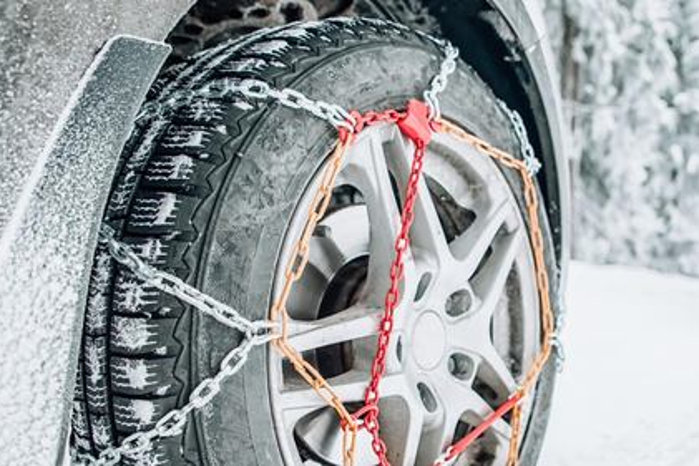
Need depth of the wheel center cap from the camera. Answer: 134 cm.
Can you estimate how long the wheel spoke @ 377,208 is? Answer: 17 cm.
Give me a length estimate for the wheel center cap. Answer: 6 cm.
What's the z-distance of the wheel spoke @ 377,208 from the camera? Answer: 129 cm.
Next, the distance between the wheel center cap @ 429,340 and the wheel spoke @ 377,208. Answer: 15 cm.
